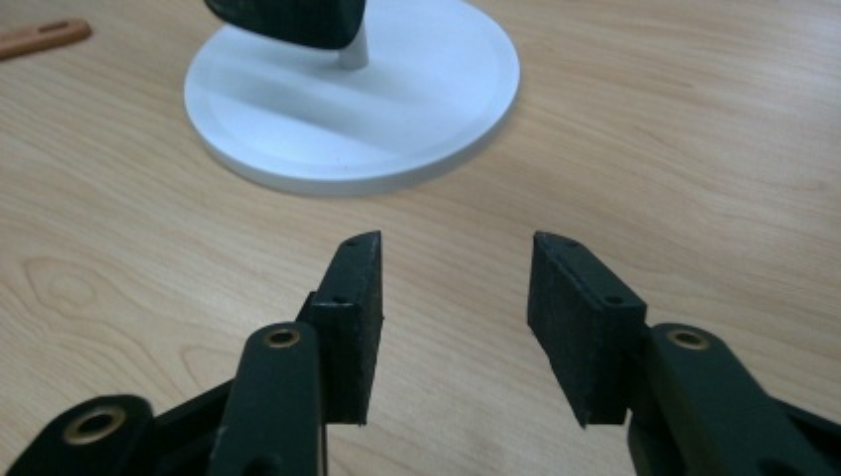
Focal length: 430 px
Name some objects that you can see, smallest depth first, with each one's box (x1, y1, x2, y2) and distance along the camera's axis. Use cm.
1. white round stand: [184, 0, 520, 196]; 26.2 cm
2. brown wooden handle: [0, 18, 91, 60]; 29.8 cm

